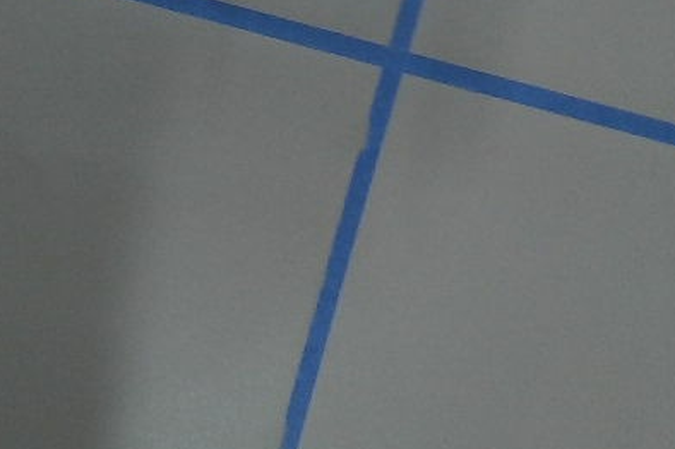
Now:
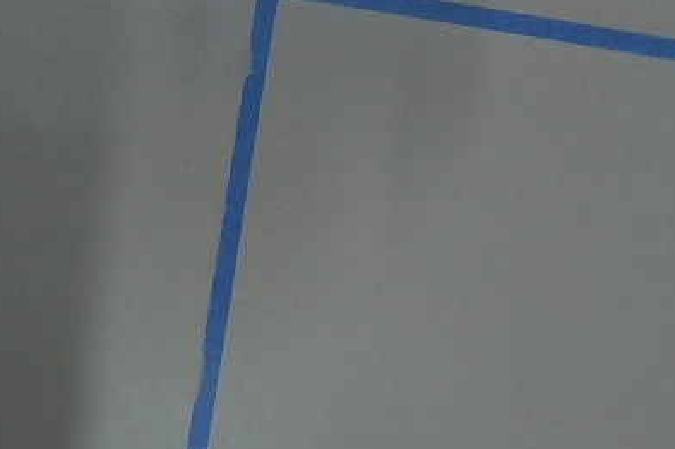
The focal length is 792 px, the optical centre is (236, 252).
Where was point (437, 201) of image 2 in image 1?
[537, 293]
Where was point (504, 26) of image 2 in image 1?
[624, 127]
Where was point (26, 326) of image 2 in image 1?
[114, 374]
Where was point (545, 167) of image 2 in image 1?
[648, 271]
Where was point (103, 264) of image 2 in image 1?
[198, 321]
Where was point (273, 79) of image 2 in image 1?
[388, 155]
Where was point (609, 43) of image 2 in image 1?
out of view
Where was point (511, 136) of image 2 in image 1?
[618, 236]
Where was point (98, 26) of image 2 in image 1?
[220, 84]
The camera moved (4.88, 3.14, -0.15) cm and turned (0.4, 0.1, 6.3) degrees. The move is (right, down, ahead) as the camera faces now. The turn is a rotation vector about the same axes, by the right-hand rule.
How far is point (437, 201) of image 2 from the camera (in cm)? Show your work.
Same point in image 1: (537, 293)
Lens distortion: small
With the camera's turn undone = (537, 293) rotated by (-0.4, -0.1, -6.3) degrees = (538, 265)
Disparity in x = 538 - 437 = 101 px
Pixels from centre = 538 - 236 = 302 px
Depth = (focal length * move right - pixels from centre * move ahead) / disparity = (792 * 4.88 - 302 * (-0.15)) / 101 = (3864.96 - (-45.3)) / 101 = 3910.26 / 101 = 38.7 cm
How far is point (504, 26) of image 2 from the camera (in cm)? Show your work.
Same point in image 1: (624, 127)
Lens distortion: small
With the camera's turn undone = (624, 127) rotated by (-0.4, -0.1, -6.3) degrees = (606, 91)
Disparity in x = 606 - 504 = 102 px
Pixels from centre = 606 - 236 = 370 px
Depth = (focal length * move right - pixels from centre * move ahead) / disparity = (792 * 4.88 - 370 * (-0.15)) / 102 = (3864.96 - (-55.5)) / 102 = 3920.46 / 102 = 38.4 cm
